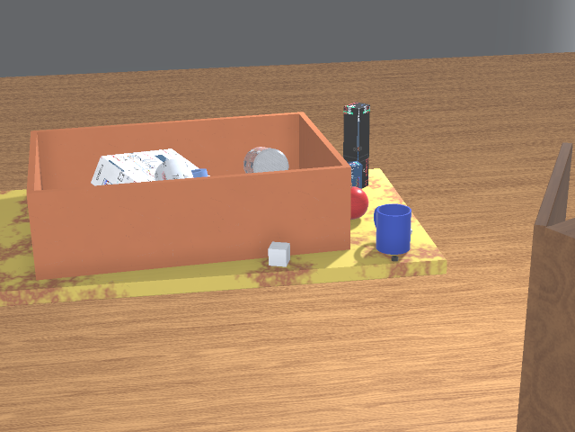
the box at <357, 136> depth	2.23 meters.
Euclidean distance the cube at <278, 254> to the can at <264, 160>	0.23 meters.
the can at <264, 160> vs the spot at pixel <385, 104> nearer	The can at <264, 160>.
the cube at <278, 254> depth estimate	1.89 meters.
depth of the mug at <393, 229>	1.92 meters.
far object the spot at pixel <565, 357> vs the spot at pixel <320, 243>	The spot at pixel <320, 243>.
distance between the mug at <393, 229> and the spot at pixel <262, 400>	1.07 meters.
